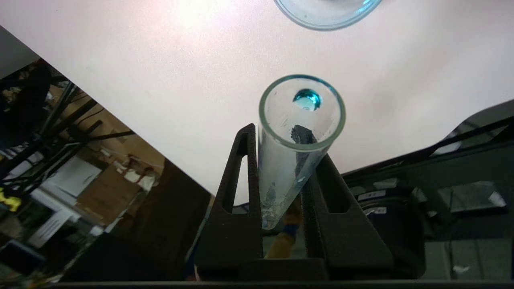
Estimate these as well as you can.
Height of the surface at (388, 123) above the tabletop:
0.0 cm
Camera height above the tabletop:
25.0 cm
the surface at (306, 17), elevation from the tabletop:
3.1 cm
